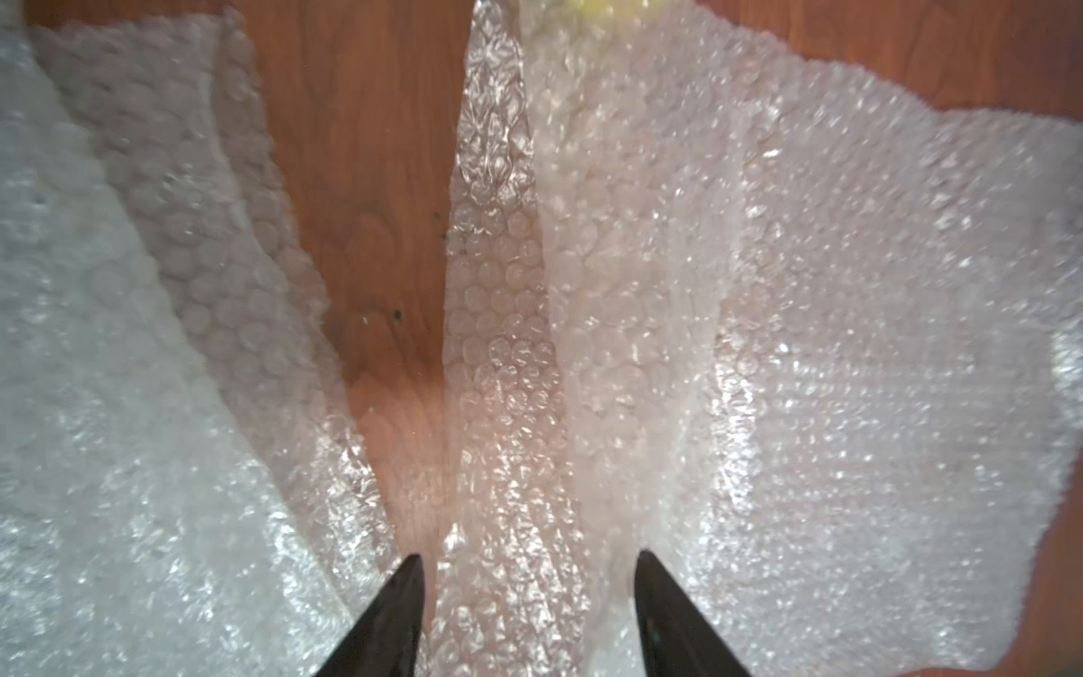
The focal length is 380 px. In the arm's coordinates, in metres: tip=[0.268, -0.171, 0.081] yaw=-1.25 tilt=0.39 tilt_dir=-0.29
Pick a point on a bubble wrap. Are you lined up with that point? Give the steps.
Bubble wrap: at (163, 574)
Going straight down, the gripper lands at: (498, 448)
Error right in the image ≈ -0.122 m
Error up in the image ≈ -0.030 m
Image right, in the arm's axes = (cos(yaw), sin(yaw)) = (cos(-1.25), sin(-1.25)) = (0.315, -0.949)
Image up, in the arm's axes = (-sin(yaw), cos(yaw)) = (0.949, 0.315)
Move = error right × image right + error up × image up = -0.122 × (0.315, -0.949) + (-0.030) × (0.949, 0.315) = (-0.067, 0.106) m
New position = tip + move = (0.268, -0.171) + (-0.067, 0.106) = (0.201, -0.065) m
Length of the move = √((-0.067)² + 0.106²) = 0.125 m
Lined up (within 0.02 m)? 0.125 ≥ 0.02, so no
